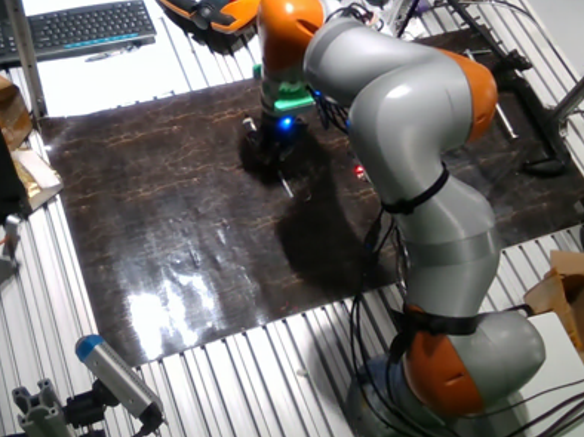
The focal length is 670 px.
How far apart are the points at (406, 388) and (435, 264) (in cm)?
19.4
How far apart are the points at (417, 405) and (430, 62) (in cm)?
49.6
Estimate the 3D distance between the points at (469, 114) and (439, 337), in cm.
31.5
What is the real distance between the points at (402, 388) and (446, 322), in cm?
13.2
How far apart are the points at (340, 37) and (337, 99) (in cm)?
9.8
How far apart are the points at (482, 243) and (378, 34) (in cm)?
36.3
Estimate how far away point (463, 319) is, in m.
0.952
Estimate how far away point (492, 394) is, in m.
0.961
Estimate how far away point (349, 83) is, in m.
1.057
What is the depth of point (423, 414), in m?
0.992
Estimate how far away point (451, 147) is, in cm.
95.0
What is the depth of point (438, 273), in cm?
95.9
